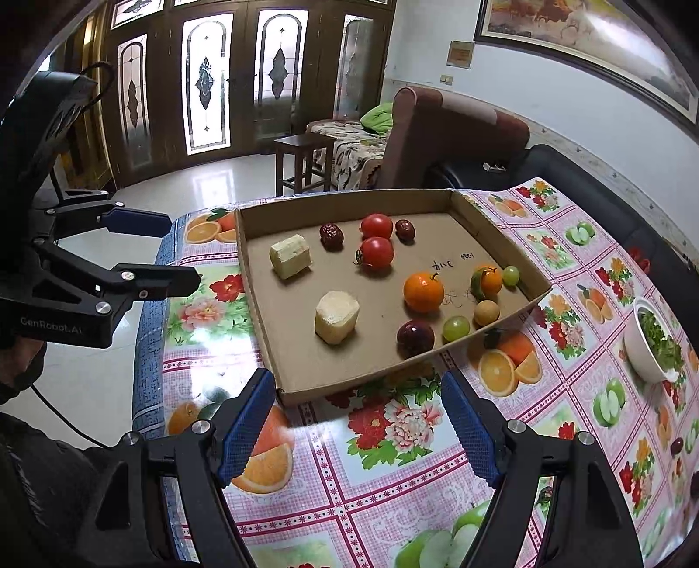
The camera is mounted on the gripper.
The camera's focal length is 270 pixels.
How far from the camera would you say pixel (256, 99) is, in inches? Its depth is about 83.1 in.
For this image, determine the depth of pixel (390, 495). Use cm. The depth is 13.9 cm.
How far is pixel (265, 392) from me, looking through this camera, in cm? Depth: 10.2 cm.
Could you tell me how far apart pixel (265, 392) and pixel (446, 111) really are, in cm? My estimate is 145.8 cm.
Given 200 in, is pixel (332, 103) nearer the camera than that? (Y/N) Y.
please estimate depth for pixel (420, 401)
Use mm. I'd say 187 mm.
